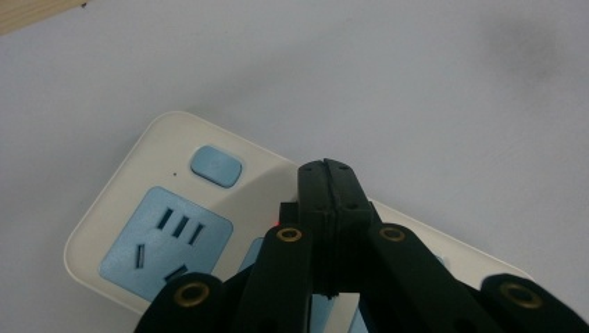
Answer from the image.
Reading the picture as a north-up map, is the small blue switch button at (216, 165) further north than the power strip? Format: JSON -> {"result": "yes"}
Starting a slow upward pan at the bottom of the picture, which would a viewer see before the other: the small blue switch button at (216, 165) or the power strip? Format: JSON -> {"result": "the power strip"}
